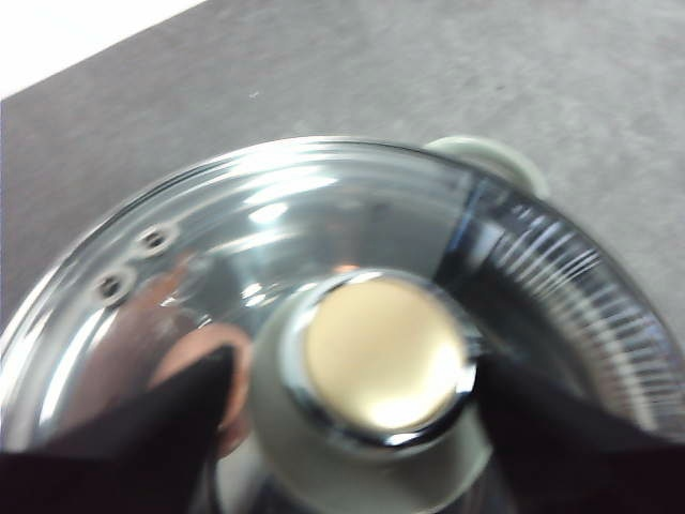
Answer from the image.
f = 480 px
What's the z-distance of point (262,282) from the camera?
Point (262,282) appears at a camera distance of 22.2 cm.
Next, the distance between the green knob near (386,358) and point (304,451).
The 3D distance between the green knob near (386,358) and point (304,451) comes to 3.0 cm.
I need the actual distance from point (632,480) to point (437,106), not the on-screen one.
Point (437,106) lies at a distance from point (632,480) of about 40.5 cm.
